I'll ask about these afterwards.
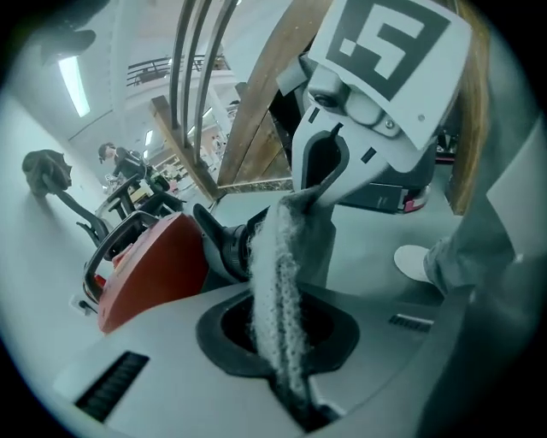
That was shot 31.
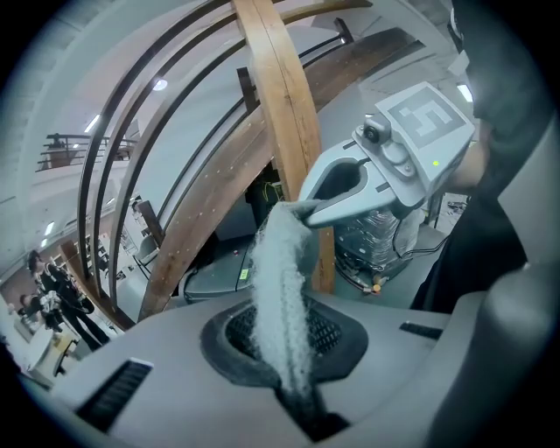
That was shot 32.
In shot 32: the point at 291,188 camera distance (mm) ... 447
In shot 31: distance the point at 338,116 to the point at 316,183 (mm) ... 78
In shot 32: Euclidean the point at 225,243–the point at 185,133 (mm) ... 1709
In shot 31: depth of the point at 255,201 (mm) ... 1092
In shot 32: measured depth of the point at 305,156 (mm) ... 412
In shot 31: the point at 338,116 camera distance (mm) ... 86
